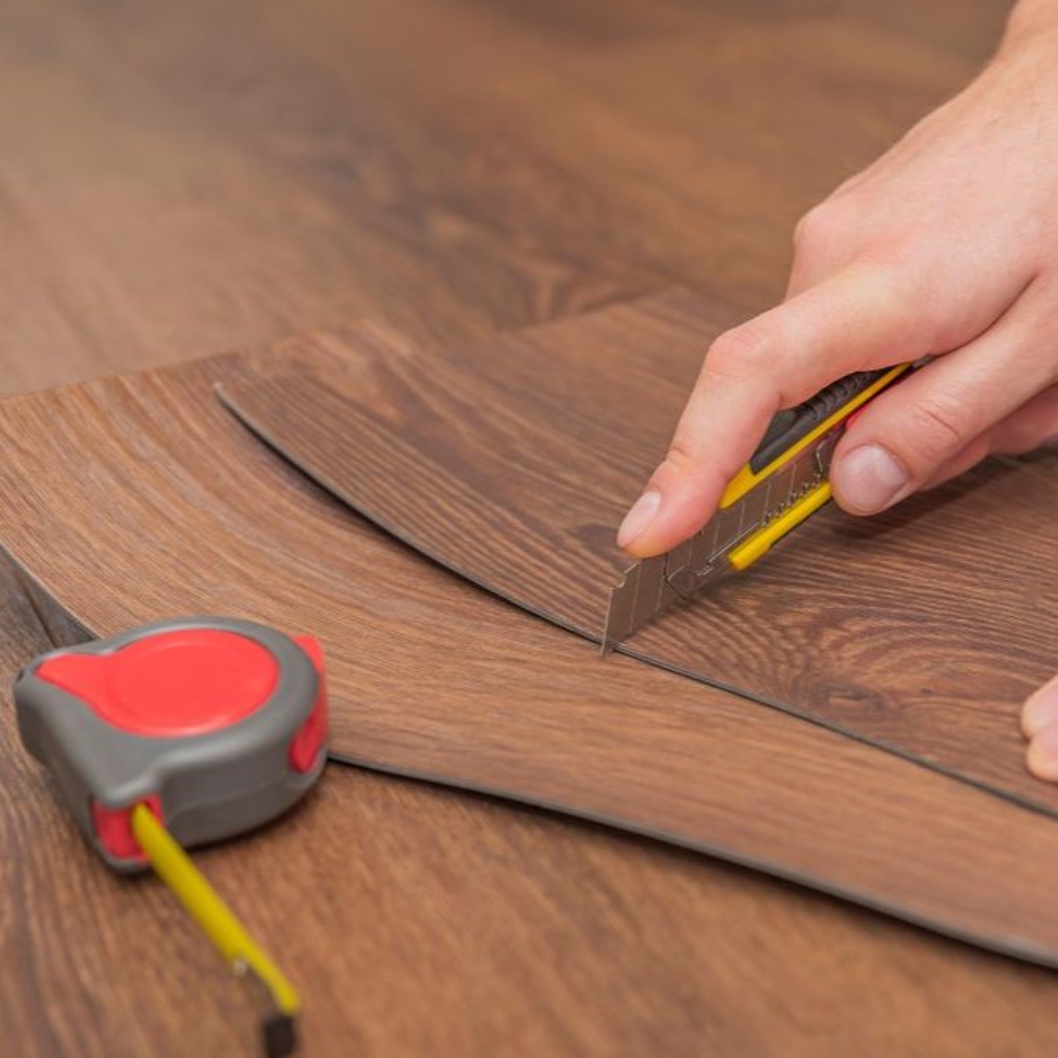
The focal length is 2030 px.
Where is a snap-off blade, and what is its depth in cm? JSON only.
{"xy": [712, 546], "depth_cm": 47.8}
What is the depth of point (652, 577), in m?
0.47
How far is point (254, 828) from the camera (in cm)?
41.7
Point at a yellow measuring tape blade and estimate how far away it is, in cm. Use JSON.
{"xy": [209, 906], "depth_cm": 38.2}
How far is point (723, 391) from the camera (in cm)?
47.8
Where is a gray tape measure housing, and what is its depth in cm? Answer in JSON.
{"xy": [177, 764], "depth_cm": 39.7}
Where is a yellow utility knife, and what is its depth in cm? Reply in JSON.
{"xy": [750, 505], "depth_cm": 48.3}
